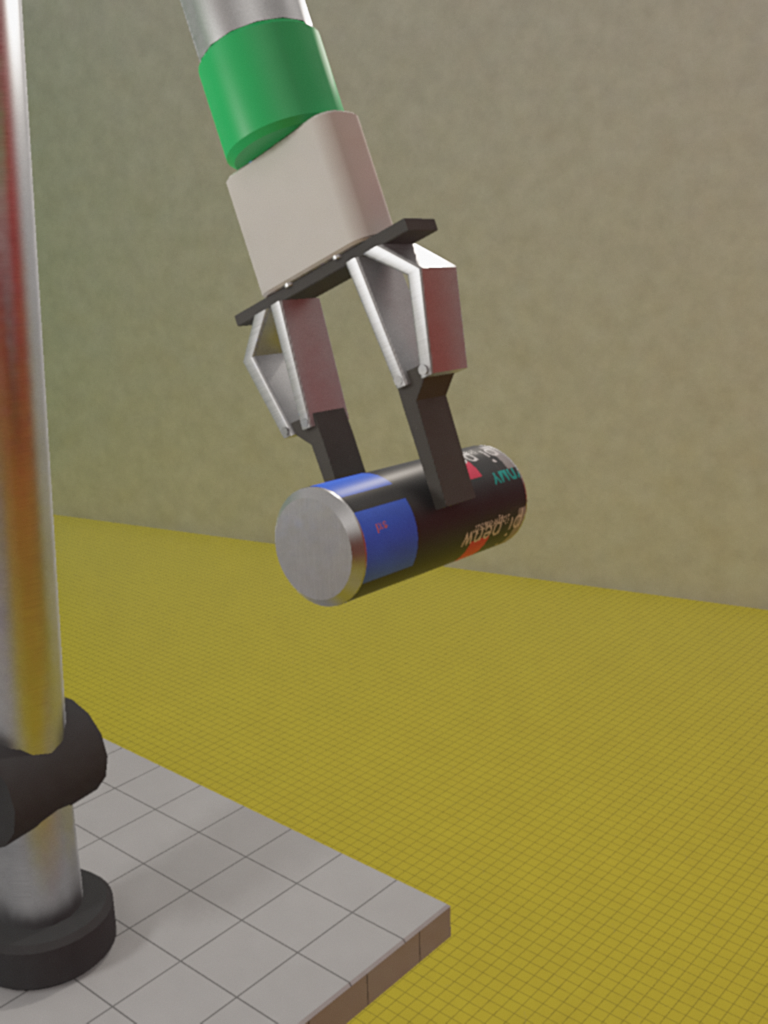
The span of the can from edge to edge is 2.0 inches.
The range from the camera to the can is 18.8 inches.
